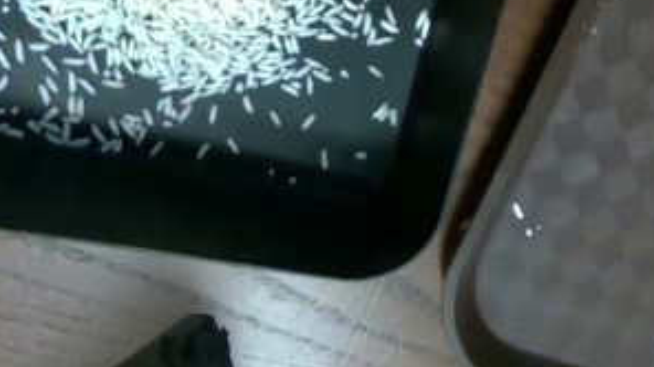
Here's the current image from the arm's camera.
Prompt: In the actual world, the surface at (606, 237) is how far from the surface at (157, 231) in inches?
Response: They're about 6.1 inches apart.

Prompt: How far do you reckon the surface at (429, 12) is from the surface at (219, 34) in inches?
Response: Somewhere around 2.6 inches.

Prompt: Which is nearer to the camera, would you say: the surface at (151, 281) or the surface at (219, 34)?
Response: Should be the surface at (219, 34).

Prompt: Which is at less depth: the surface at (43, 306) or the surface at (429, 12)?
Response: The surface at (429, 12), by the look of it.

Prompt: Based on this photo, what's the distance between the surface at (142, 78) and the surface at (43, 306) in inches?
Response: I'd say 3.4 inches.

